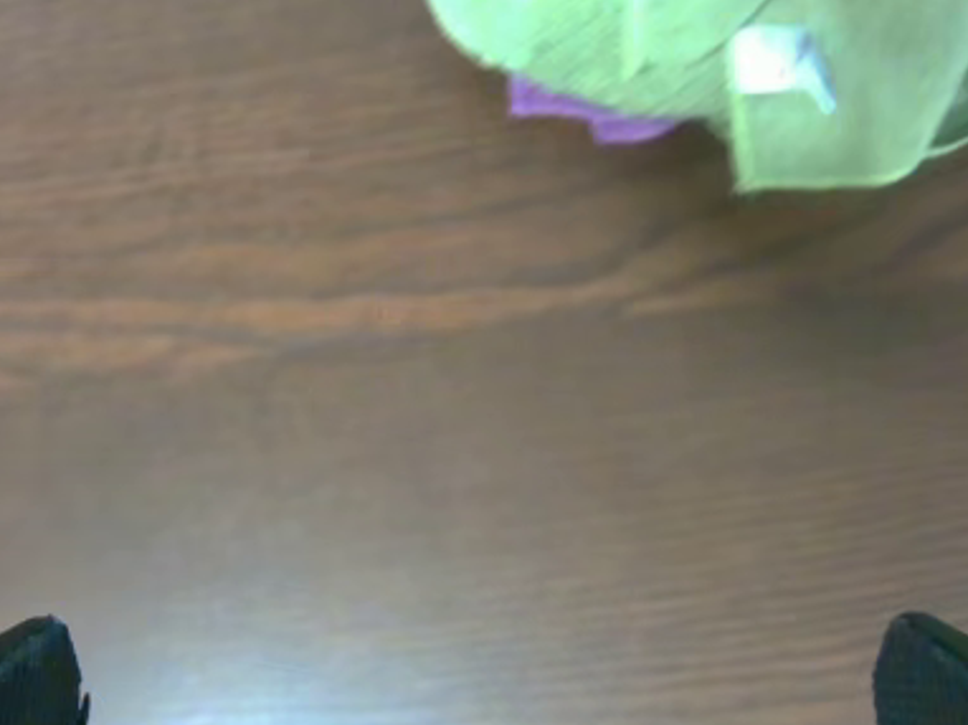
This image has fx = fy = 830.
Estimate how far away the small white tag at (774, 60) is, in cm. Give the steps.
Physical size ≈ 3.4 cm
Opposite edges: (730, 50), (827, 73)
Size in pixels = √((827 − 730)² + (73 − 50)²) = 100 px
Depth = focal length × physical size ÷ size in pixels = 830 × 3.4 ÷ 100 = 28.2 cm
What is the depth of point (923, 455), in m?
0.30
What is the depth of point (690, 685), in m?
0.30
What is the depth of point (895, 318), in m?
0.31
